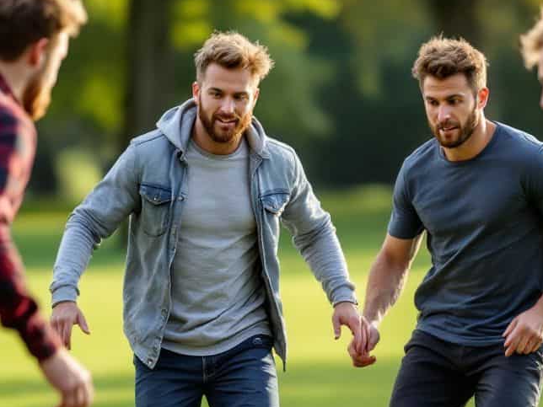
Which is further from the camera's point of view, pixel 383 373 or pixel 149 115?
pixel 149 115

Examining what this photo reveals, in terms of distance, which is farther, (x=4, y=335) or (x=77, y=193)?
(x=77, y=193)

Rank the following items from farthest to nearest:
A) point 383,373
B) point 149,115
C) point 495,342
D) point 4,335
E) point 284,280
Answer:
point 149,115, point 284,280, point 4,335, point 383,373, point 495,342

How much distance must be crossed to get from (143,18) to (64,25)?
29.1 m

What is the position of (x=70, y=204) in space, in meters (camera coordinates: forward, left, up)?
(52.14, 7.11, -0.03)

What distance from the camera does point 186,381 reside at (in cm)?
630

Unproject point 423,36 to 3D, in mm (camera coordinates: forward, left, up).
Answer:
(51806, -5324, 5837)

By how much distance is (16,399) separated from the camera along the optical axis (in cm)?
1281

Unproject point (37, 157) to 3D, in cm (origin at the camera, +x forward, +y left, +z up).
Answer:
(5913, 937, 186)

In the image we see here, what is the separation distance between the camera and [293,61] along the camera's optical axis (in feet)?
162

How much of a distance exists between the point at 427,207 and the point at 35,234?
29.9 metres

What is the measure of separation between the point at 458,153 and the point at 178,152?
1224 millimetres

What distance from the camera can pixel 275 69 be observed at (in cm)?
4822

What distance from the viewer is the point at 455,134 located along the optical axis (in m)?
6.31

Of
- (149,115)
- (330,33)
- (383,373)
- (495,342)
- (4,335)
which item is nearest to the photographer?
(495,342)

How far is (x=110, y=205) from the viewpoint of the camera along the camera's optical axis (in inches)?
255

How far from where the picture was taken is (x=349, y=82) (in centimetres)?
6558

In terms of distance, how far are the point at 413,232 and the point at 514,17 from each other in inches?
1557

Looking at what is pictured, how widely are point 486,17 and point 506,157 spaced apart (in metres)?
36.8

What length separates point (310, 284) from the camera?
24.7 metres

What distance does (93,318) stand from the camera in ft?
63.4

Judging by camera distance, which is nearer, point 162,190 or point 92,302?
point 162,190

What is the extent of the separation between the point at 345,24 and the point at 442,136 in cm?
3708
